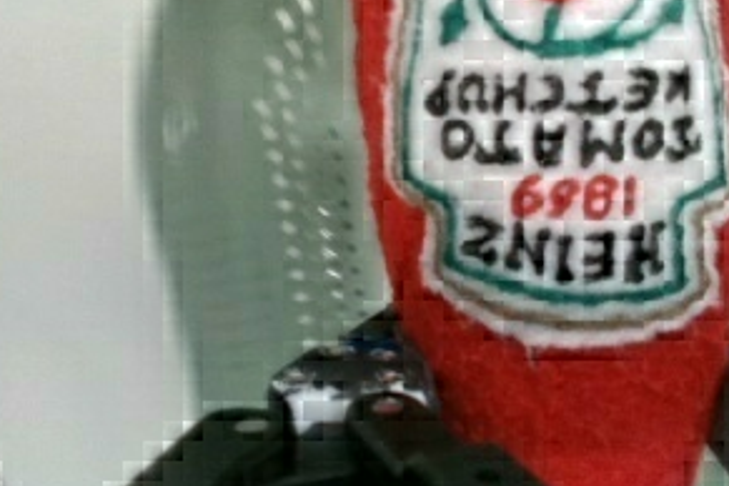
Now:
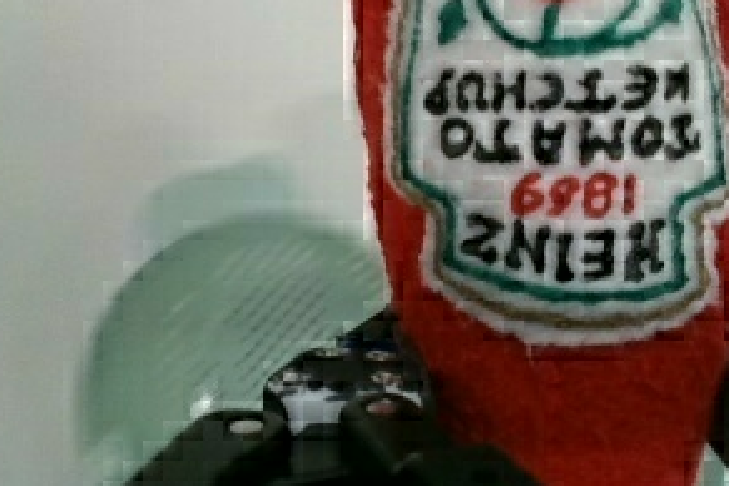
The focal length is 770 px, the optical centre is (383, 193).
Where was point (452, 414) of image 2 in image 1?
moved
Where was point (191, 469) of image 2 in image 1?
on the gripper
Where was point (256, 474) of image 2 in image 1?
on the gripper
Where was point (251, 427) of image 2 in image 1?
on the gripper
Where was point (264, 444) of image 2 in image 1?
on the gripper
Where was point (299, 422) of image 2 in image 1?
moved
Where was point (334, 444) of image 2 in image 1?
on the gripper
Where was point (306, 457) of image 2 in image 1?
on the gripper
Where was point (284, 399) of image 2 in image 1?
on the gripper
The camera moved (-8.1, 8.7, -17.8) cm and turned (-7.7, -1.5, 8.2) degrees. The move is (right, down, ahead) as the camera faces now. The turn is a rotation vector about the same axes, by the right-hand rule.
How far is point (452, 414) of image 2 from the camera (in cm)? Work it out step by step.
In image 1: it moved, so can't triangulate
Depth ≈ 12.0 cm
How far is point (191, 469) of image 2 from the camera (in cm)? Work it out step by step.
In image 1: it moves with the camera, so can't triangulate
Depth ≈ 9.4 cm
